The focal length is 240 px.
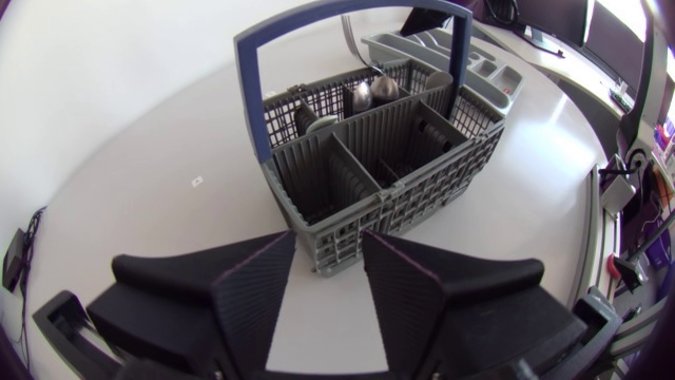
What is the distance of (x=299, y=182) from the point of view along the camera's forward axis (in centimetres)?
21.3

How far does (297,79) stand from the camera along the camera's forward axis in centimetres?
49.2

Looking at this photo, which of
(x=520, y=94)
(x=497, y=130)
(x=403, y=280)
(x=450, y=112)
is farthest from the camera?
(x=520, y=94)

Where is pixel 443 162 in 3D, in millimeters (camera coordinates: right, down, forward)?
(91, -8, 172)

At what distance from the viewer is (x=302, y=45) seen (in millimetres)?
638

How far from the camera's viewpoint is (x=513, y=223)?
235 mm

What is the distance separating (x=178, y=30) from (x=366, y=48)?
0.513 meters

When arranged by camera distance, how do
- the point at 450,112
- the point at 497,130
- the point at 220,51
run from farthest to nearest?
1. the point at 220,51
2. the point at 450,112
3. the point at 497,130

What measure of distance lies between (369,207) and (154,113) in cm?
60.8

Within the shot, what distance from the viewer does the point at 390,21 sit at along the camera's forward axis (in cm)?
96.6

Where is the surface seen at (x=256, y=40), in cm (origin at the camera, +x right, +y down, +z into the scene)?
(-3.8, -7.0, 11.0)

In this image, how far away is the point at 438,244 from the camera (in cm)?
23.5

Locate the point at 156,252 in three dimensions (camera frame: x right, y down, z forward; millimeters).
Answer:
(-227, 107, 246)

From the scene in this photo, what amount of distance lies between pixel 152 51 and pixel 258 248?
646 millimetres

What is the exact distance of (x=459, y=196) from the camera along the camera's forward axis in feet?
0.886

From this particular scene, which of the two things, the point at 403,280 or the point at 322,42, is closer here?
the point at 403,280

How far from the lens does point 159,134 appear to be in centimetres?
41.9

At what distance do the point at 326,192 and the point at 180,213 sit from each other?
0.695ft

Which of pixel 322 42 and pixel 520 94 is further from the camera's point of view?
pixel 322 42

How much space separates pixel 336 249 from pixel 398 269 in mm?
106

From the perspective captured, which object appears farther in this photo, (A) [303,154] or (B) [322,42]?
(B) [322,42]

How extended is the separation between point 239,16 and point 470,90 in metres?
0.633

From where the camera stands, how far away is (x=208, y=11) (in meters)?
0.473
